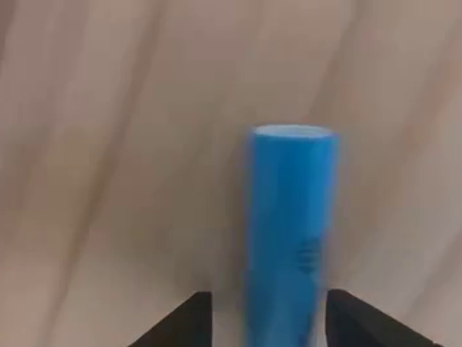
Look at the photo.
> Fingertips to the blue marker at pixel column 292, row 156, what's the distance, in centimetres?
4.0 centimetres.
